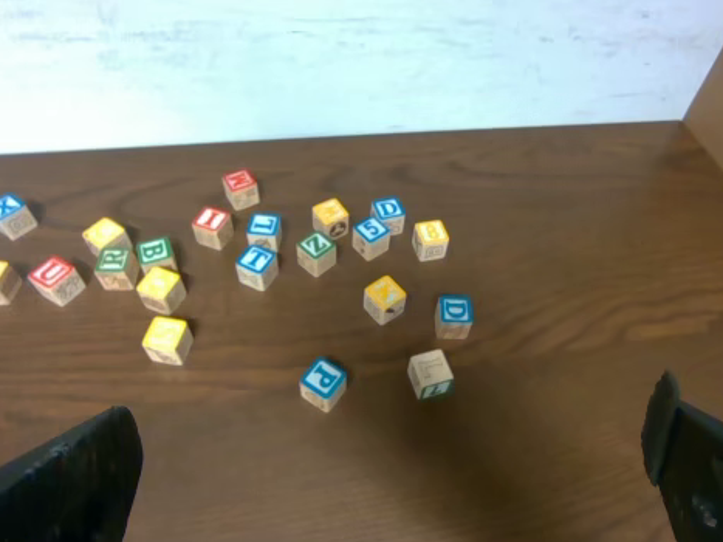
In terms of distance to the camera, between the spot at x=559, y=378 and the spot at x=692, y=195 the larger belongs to the spot at x=692, y=195.
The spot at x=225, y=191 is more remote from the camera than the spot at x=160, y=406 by 6 inches.
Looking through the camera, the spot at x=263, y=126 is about 25 inches away.
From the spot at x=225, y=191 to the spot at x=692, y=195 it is 23 inches.
